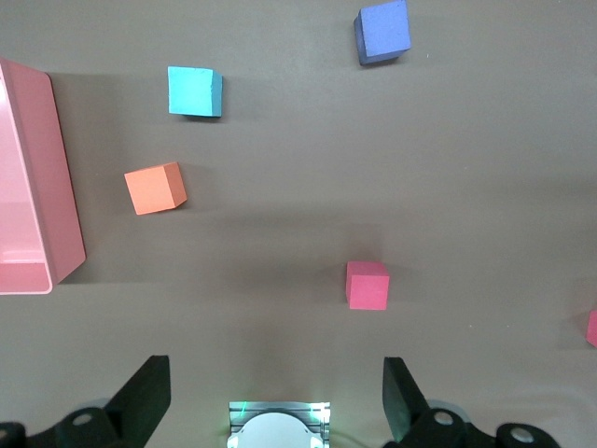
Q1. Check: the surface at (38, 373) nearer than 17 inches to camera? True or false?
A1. false

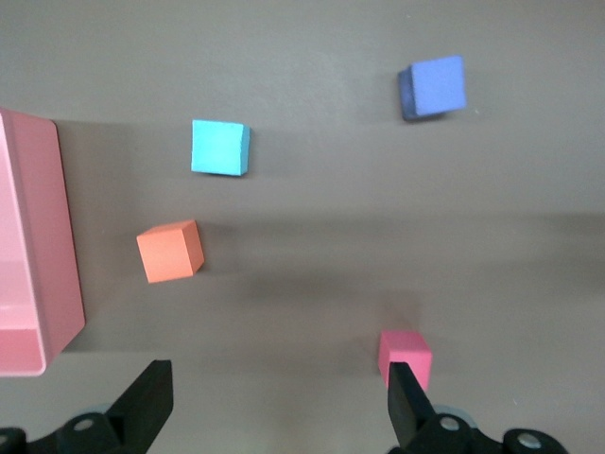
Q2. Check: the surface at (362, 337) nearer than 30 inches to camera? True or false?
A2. true

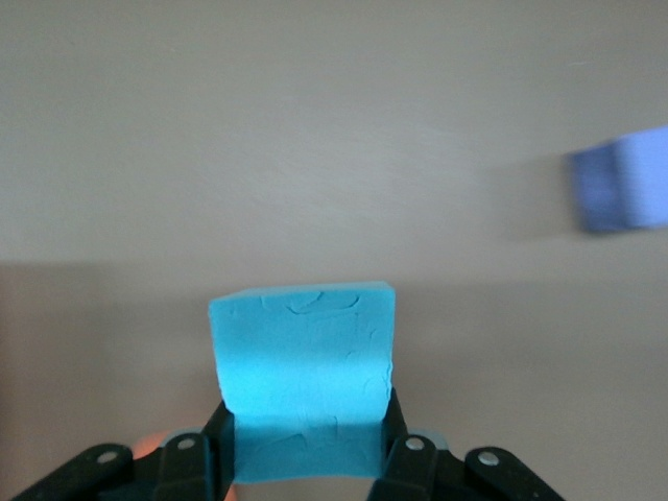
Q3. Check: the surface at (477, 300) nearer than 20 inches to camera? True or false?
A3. true

